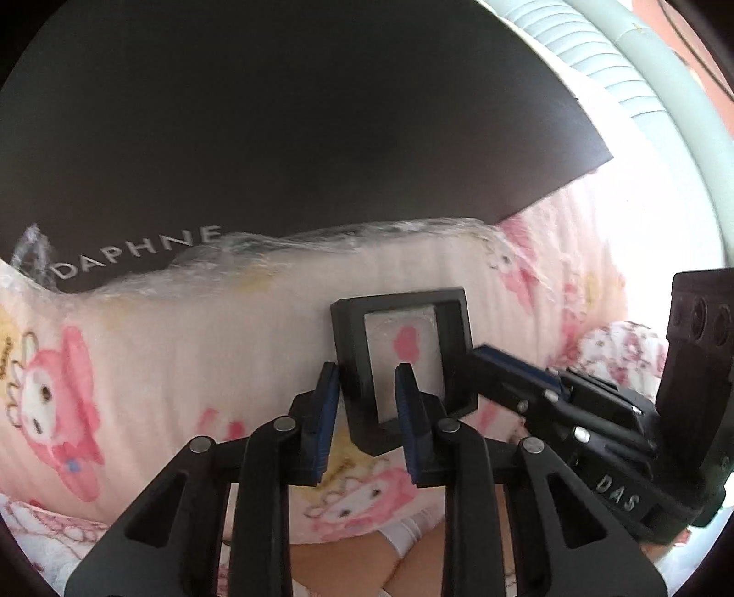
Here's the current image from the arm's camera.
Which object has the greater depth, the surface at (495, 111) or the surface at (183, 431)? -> surface at (183, 431)
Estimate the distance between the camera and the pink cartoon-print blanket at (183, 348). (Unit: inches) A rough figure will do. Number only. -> 4
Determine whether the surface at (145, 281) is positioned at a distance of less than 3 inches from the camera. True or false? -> False.
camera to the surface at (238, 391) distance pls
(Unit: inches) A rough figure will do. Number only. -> 4
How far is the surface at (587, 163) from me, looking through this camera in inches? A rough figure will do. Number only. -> 4
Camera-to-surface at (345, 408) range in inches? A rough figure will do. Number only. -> 5
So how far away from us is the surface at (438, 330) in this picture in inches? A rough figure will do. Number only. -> 6
